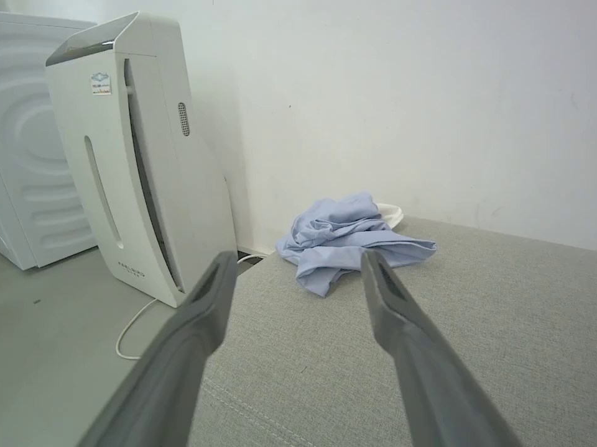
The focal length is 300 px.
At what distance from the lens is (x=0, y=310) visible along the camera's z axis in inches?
42.24

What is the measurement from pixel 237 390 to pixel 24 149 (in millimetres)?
1383

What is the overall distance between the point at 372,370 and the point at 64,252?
153.2 centimetres

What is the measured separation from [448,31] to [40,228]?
157.0 cm

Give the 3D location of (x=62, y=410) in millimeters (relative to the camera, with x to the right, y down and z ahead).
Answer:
(-561, 445, 695)

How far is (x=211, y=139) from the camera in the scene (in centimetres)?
115.4

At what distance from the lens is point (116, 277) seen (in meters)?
1.19

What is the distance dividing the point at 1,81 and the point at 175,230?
0.86 metres

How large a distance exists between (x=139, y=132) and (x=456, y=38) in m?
0.76

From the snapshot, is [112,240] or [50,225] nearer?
[112,240]

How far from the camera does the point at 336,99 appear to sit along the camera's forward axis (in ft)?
2.67

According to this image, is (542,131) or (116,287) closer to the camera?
(542,131)

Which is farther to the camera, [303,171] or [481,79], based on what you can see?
[303,171]

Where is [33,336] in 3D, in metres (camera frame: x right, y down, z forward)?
(-0.833, 0.356, 0.936)

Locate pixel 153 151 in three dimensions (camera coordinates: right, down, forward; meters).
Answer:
(-0.377, -0.187, 0.814)

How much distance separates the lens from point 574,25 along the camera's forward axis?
19.71 inches

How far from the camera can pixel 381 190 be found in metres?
0.82

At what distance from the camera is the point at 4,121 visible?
3.596 feet

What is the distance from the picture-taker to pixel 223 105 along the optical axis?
105.7cm

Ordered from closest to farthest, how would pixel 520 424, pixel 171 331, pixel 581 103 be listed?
pixel 171 331
pixel 520 424
pixel 581 103

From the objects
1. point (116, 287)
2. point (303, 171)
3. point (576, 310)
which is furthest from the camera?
point (116, 287)

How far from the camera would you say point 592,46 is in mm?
495

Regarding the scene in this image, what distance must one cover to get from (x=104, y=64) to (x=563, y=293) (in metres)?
0.98
